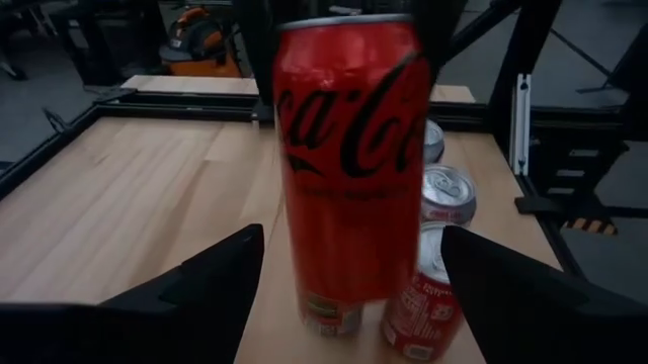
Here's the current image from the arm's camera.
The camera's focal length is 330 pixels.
If this photo were converted to a disparity image with closer points shown lighter, which would be lighter, the red can seen at column 351, row 71 or the Coke can seen at column 423, row 316?
A: the Coke can
B: the red can
B
If the wrist turned the camera toward the Coke can seen at column 423, row 316, would it be turning right or left?
A: left
B: right
B
If this photo were flipped upside down, would the Coke can seen at column 423, row 316 appear below the red can seen at column 351, row 71?
A: yes
B: no
B
If a sonar at the camera pinged, whose echo would come back last, the red can seen at column 351, row 71 or the Coke can seen at column 423, row 316?
A: the red can
B: the Coke can
B
